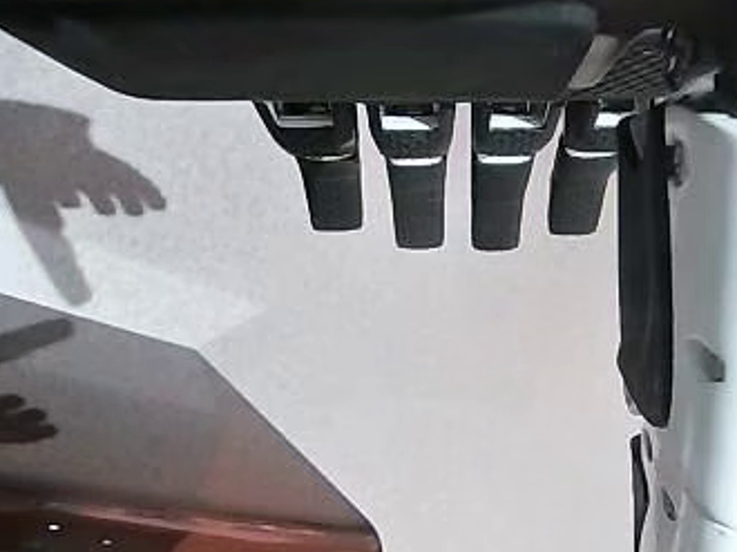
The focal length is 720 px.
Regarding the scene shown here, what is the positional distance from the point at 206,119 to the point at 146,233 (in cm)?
11.7

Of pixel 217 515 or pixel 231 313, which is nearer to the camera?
pixel 217 515

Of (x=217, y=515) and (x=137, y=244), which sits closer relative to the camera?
(x=217, y=515)

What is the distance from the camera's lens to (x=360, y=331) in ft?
2.641

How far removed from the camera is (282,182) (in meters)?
0.735

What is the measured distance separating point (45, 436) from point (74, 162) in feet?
1.035

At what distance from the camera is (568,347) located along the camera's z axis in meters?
0.988

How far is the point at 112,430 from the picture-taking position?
0.428 m

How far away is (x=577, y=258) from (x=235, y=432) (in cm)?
61.8

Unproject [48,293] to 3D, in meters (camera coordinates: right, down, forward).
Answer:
(-0.261, 0.016, 0.636)

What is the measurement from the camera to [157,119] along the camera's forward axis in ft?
2.181

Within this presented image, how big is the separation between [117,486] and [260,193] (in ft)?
1.327

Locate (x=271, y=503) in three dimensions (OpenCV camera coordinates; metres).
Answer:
(-0.054, 0.131, 0.421)

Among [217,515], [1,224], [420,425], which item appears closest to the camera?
[217,515]

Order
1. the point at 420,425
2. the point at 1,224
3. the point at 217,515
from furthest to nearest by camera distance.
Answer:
the point at 420,425 → the point at 1,224 → the point at 217,515

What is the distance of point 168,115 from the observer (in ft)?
2.195

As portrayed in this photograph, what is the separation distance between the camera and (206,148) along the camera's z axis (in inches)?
27.17

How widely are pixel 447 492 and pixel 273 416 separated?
0.896 feet

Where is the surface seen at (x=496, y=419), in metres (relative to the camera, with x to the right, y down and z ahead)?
(0.172, 0.190, 0.930)

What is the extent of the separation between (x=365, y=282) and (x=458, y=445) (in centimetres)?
26.0

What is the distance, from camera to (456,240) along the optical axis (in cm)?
86.2

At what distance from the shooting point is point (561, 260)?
0.962m
